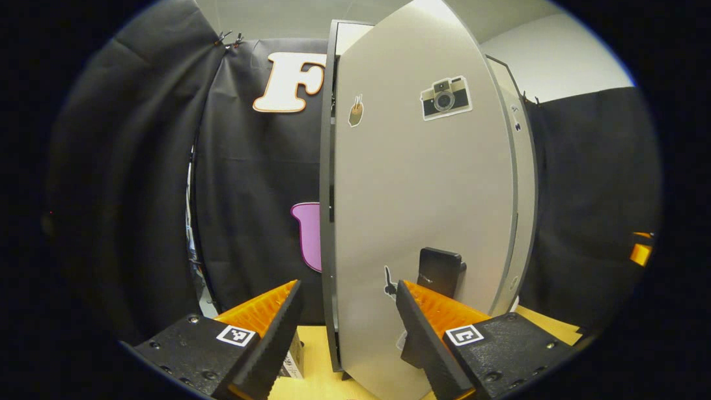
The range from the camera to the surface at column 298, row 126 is 604 mm.
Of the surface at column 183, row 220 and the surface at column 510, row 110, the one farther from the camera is the surface at column 183, row 220.
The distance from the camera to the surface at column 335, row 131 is 302 mm.
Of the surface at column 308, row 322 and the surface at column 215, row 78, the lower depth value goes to the surface at column 215, row 78.
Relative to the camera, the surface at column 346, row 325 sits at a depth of 299 mm.
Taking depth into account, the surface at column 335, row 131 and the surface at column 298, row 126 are 367 mm apart.
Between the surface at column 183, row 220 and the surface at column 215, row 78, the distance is 573 mm.
